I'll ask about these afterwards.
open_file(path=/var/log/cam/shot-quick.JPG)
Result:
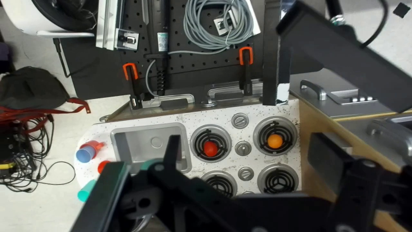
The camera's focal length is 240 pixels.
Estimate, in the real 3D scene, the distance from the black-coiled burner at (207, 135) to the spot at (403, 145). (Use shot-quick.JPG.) Around 0.477 m.
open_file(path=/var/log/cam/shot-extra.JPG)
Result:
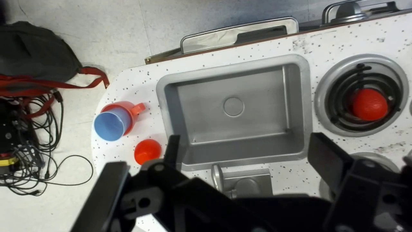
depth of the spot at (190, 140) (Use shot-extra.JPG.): Around 0.503 m.
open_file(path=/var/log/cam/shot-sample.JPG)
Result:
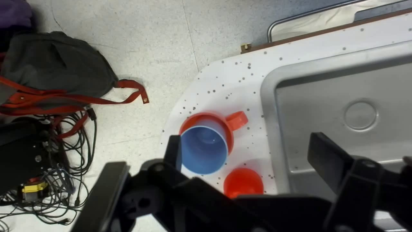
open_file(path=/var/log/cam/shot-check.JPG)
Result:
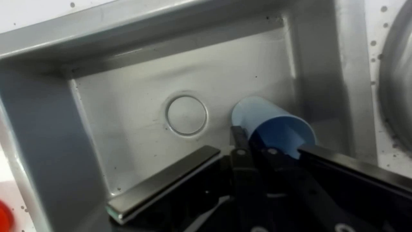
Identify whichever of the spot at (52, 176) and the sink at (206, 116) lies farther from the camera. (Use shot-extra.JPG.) The spot at (52, 176).
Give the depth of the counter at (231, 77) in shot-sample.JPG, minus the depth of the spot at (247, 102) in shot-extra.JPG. -0.204 m.
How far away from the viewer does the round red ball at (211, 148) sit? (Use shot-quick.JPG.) Around 0.717 m.
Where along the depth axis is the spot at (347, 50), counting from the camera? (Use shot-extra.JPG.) Around 0.350 m.
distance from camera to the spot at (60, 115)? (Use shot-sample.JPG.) Around 0.948 m.
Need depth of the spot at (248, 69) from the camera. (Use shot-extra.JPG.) Around 0.377 m.
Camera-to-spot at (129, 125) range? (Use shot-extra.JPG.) Around 0.372 m.
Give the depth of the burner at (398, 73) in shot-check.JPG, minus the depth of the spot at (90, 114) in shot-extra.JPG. -0.939 m.
